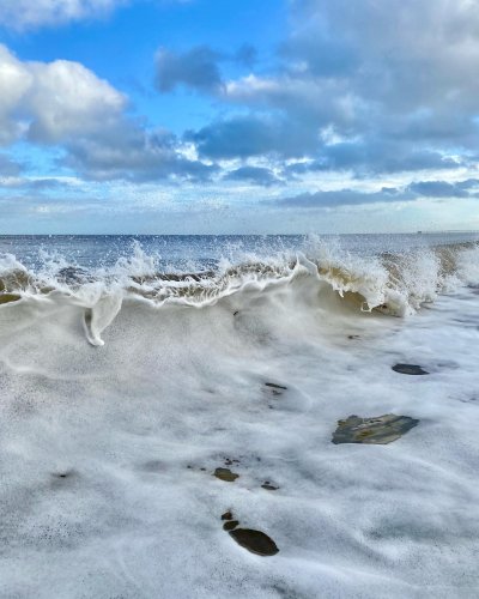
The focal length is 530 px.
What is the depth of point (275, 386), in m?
3.557
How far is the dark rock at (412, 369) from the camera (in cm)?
395.1
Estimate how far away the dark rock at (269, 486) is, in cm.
217.8
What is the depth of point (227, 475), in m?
2.277
